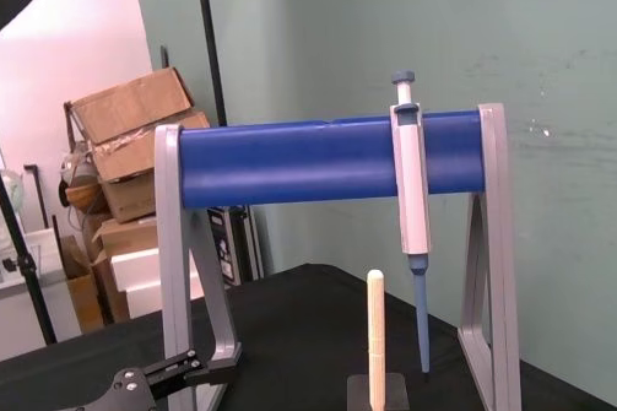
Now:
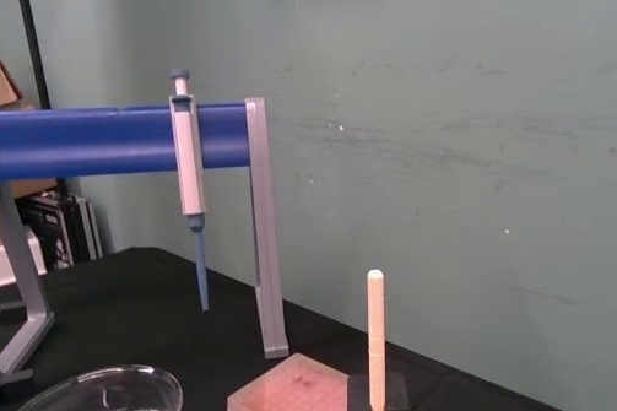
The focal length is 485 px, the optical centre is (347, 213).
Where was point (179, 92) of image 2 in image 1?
[403, 100]
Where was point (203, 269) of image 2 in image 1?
[424, 317]
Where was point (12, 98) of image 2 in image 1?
[186, 106]
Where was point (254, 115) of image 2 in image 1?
[491, 126]
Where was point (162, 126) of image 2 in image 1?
[379, 142]
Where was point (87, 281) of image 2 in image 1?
[267, 302]
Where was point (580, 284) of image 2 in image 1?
out of view
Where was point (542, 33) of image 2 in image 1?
out of view
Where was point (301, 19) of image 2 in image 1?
[499, 4]
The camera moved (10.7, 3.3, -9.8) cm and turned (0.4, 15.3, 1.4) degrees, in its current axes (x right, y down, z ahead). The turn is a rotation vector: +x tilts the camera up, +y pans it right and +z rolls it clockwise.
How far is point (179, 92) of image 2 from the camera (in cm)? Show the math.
In image 1: (403, 100)
Lens distortion: small
Without the rotation = (403, 100) rotated by (-0.4, -15.3, -1.4) degrees = (270, 103)
Shift in x = 270 - 179 = 91 px
Pixels from centre = 270 - 347 = -77 px
Depth = (focal length * move right - pixels from centre * move ahead) / shift = (485 * 10.7 - (-77) * (-9.8)) / 91 = (5189.5 - 754.6) / 91 = 4434.9 / 91 = 48.7 cm
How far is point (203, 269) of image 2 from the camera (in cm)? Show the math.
In image 1: (424, 317)
Lens distortion: small
Without the rotation = (424, 317) rotated by (-0.4, -15.3, -1.4) degrees = (296, 319)
Shift in x = 296 - 203 = 93 px
Pixels from centre = 296 - 347 = -51 px
Depth = (focal length * move right - pixels from centre * move ahead) / shift = (485 * 10.7 - (-51) * (-9.8)) / 93 = (5189.5 - 499.8) / 93 = 4689.7 / 93 = 50.4 cm
